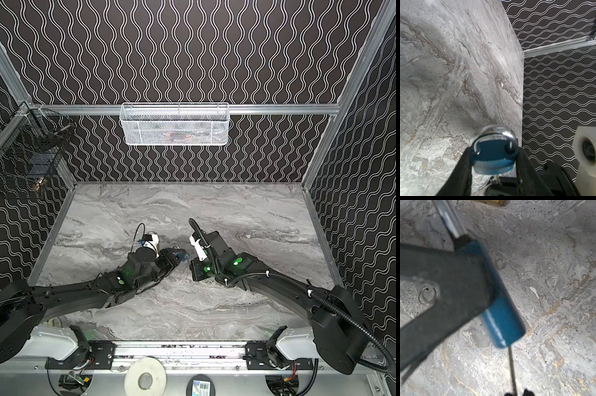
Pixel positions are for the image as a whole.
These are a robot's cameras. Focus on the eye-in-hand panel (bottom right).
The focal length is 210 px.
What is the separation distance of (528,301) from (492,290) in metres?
0.154

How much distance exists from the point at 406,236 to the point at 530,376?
246 mm

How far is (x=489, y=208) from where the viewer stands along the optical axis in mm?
251

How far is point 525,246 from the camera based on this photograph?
8.83 inches

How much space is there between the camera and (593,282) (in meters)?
0.189

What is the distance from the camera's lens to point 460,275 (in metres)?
0.064

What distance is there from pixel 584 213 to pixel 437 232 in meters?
0.187

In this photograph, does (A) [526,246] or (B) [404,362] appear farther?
(A) [526,246]

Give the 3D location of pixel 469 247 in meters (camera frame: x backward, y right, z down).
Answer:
(-0.072, -0.009, -0.016)

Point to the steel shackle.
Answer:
(443, 208)

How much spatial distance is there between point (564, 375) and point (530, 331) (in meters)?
0.049

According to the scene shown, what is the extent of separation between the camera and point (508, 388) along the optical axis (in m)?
0.218

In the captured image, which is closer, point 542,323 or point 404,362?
point 404,362

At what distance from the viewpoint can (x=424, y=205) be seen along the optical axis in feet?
0.994

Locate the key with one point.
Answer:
[512, 368]

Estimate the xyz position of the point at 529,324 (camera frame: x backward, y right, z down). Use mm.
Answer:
(-214, 32, 24)

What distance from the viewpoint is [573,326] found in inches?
7.63

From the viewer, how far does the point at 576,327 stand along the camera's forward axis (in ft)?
0.631
